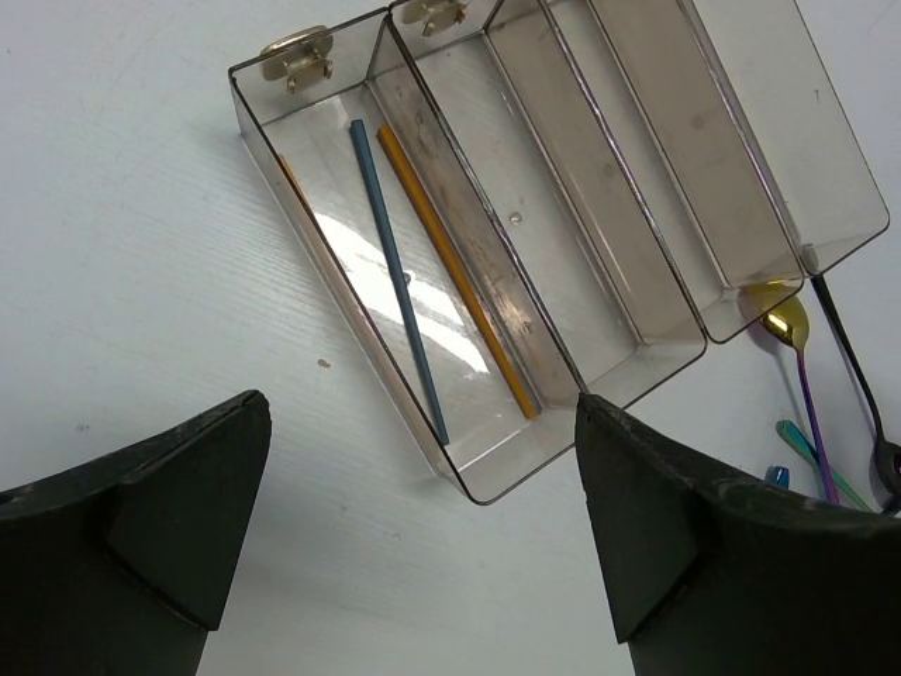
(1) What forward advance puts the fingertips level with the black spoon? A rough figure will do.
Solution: Approximately 0.11 meters.
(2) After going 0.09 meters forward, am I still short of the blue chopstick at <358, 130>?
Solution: Yes.
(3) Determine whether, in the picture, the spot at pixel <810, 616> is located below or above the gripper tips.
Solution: Below.
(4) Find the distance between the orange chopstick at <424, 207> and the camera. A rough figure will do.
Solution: Approximately 0.32 meters.
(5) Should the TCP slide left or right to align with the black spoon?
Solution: Right.
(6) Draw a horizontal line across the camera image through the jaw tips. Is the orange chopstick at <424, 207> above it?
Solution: Yes.
